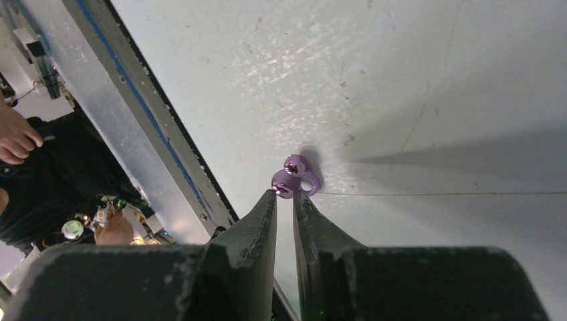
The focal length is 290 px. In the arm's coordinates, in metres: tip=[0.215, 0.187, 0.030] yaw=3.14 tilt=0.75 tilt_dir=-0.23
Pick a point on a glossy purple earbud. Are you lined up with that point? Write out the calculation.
Glossy purple earbud: pixel (296, 173)
Where the gripper would land, going straight down: (308, 175)
Gap right in the picture ~ -0.005 m
Gap up in the picture ~ 0.001 m
Picture right, in the arm's axes = (cos(yaw), sin(yaw)) = (cos(3.14), sin(3.14)) = (-1.000, 0.002)
Picture up, in the arm's axes = (-sin(yaw), cos(yaw)) = (-0.002, -1.000)
Move = gap right * picture right + gap up * picture up = -0.005 * (-1.000, 0.002) + 0.001 * (-0.002, -1.000) = (0.005, -0.001) m
Goal = tip + move = (0.215, 0.187) + (0.005, -0.001) = (0.220, 0.186) m
Length of the move = sqrt(0.005**2 + (-0.001)**2) = 0.005 m
Lined up (within 0.02 m)? 0.005 < 0.02, so yes
